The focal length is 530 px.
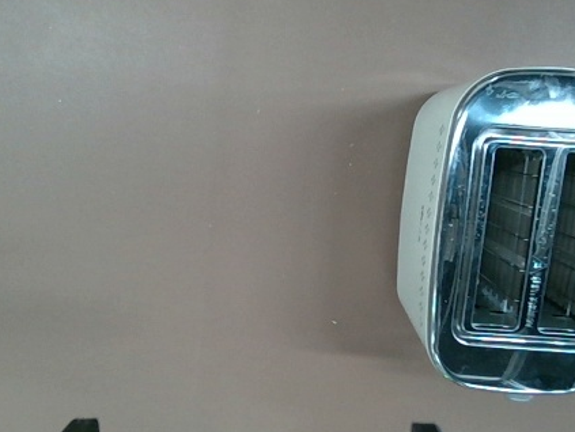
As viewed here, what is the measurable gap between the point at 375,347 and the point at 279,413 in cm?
13.9

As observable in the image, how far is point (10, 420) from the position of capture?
62.3 cm

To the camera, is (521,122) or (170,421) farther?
(170,421)

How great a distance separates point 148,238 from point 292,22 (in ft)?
0.906

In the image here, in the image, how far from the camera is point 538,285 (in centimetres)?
39.7

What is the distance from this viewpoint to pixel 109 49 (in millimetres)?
557

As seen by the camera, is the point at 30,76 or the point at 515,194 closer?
the point at 515,194

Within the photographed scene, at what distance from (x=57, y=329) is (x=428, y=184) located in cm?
44.8

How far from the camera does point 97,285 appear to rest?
1.950ft

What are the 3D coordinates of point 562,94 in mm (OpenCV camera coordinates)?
(193, -86, 370)

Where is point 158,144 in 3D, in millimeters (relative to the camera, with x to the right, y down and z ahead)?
(-138, -76, 569)

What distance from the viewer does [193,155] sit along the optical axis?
1.867 feet

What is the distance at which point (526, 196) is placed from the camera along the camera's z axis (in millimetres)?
408

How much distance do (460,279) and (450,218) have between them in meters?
0.048

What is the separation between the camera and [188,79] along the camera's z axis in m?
0.558

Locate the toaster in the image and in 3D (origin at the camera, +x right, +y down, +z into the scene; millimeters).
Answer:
[543,241], at (193, 19, 393)

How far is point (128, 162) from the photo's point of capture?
573 mm

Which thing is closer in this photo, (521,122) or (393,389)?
(521,122)
